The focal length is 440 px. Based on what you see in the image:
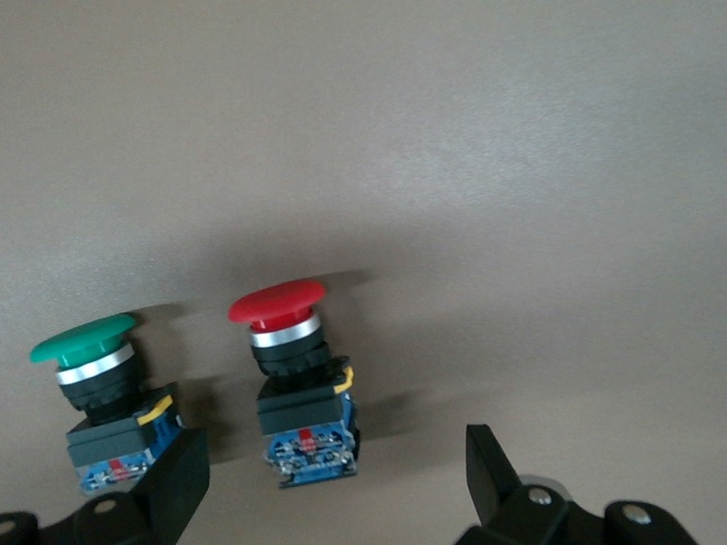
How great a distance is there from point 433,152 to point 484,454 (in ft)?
0.39

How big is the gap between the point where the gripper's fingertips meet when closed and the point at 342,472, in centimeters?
2.8

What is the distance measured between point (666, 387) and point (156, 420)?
230 mm

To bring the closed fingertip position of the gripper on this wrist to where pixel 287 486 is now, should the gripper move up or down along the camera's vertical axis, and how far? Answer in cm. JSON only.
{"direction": "down", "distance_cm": 2.9}

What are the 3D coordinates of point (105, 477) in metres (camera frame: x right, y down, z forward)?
(-0.113, 0.088, 0.188)

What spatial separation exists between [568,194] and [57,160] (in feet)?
0.74

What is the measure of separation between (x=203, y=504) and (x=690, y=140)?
0.912ft

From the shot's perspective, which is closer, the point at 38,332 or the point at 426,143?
the point at 426,143

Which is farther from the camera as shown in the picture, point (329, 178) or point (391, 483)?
point (391, 483)

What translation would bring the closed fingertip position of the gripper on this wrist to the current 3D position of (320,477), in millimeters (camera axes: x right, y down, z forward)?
(-8, 25, 18)

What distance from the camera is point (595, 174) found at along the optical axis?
0.18m

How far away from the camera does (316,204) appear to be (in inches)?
7.57

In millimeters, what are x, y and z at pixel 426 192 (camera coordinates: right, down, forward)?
(26, -35, 189)

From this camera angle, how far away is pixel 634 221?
0.19 meters

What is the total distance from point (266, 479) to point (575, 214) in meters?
0.19

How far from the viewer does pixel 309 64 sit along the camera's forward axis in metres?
0.18

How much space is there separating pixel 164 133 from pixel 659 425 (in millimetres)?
258

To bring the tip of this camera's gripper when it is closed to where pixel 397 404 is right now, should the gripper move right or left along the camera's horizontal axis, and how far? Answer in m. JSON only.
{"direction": "right", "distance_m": 0.025}

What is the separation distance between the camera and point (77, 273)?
0.20 meters

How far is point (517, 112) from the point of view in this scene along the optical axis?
7.16 inches

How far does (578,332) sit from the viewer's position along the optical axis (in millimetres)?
195

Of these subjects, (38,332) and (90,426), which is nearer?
(90,426)

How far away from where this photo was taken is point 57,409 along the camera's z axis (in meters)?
0.21

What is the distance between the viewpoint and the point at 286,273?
198mm

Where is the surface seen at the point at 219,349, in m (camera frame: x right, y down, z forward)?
(-0.069, 0.035, 0.206)
